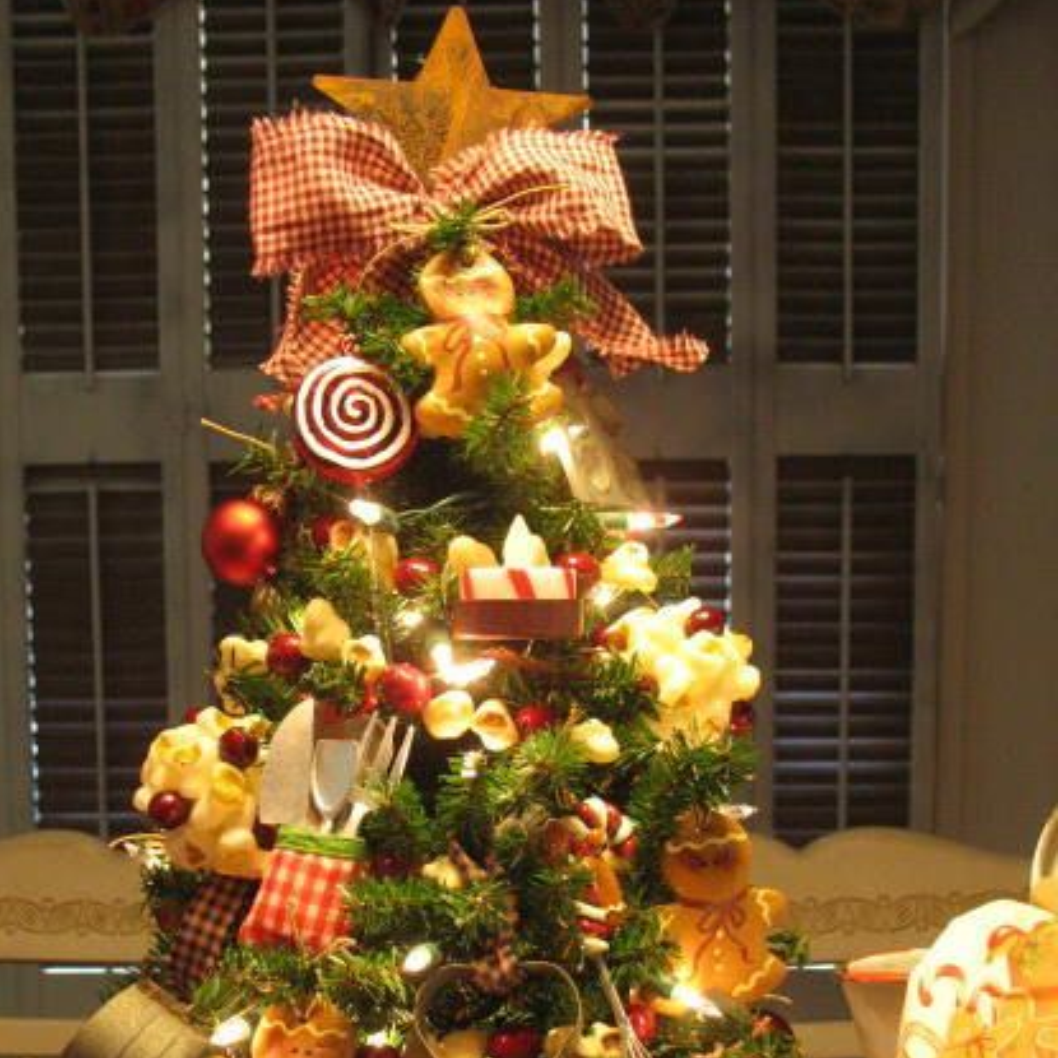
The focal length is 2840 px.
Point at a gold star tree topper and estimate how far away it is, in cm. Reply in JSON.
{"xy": [447, 100], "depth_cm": 154.9}
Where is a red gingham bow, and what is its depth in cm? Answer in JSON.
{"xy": [383, 192], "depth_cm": 150.5}
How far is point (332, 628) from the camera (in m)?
1.45
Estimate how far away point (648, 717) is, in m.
1.49
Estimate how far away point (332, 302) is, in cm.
150.6
